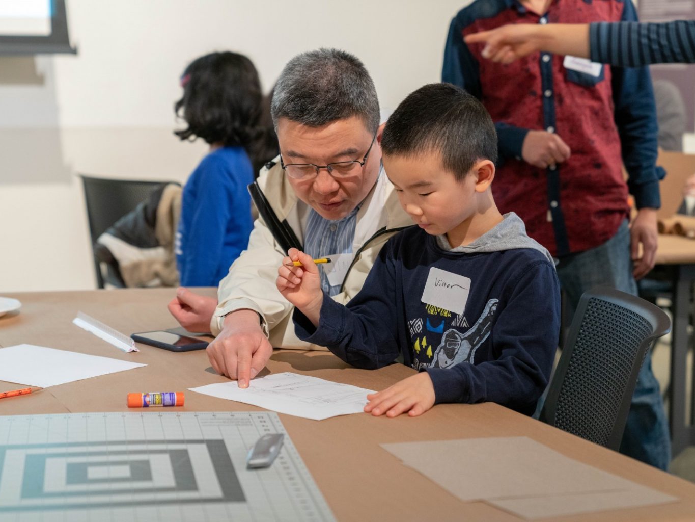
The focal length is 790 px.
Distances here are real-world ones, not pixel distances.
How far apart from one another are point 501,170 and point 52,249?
2.35 metres

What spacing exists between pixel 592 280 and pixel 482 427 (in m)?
1.13

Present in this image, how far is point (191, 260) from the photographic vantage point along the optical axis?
2.62 metres

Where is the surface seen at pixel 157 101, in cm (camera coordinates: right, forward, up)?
(-90, 376, 76)

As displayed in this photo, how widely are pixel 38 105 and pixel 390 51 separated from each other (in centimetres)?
177

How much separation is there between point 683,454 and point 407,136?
7.42 feet

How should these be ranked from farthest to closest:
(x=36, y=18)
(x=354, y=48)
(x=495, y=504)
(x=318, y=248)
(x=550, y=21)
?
(x=354, y=48)
(x=36, y=18)
(x=550, y=21)
(x=318, y=248)
(x=495, y=504)

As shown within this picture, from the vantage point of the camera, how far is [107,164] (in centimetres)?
374

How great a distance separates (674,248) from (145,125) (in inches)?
94.2

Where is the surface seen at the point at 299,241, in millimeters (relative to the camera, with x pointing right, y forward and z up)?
(-101, 1673, 41)

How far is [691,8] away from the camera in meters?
4.40

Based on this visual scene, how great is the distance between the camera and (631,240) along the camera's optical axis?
2262mm

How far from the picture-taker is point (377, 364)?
138cm

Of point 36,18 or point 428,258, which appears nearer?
point 428,258

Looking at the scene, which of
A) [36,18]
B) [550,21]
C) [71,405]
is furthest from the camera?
[36,18]

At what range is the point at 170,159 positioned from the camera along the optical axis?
386cm

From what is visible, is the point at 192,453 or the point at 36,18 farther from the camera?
the point at 36,18

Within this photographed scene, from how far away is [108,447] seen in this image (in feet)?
3.14

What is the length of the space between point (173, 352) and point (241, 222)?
4.20ft

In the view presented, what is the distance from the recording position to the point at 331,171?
1.46 meters

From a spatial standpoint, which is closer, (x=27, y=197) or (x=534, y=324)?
(x=534, y=324)

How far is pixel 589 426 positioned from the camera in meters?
1.33

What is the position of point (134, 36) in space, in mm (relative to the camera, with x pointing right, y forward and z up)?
(-988, 3670, 1038)
